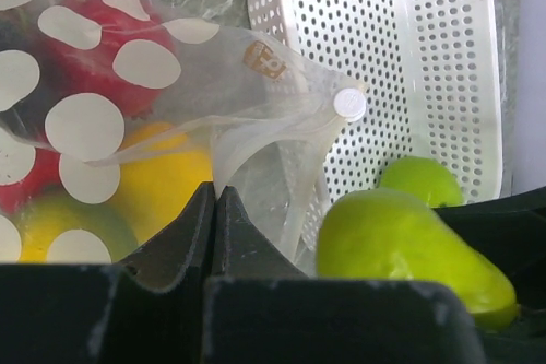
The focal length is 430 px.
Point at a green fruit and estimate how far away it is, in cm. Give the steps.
Position in the image: (378, 234)
Edge pixels: (323, 222), (508, 279)
Size in the image = sqrt((508 - 323)^2 + (279 - 222)^2) = 194 px
Actual size: about 8.7 cm
Depth = focal length * actual size / size in the image = 430 * 8.7 / 194 = 19.3 cm
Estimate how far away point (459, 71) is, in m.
0.434
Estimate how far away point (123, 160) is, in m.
0.188
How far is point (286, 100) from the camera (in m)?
0.215
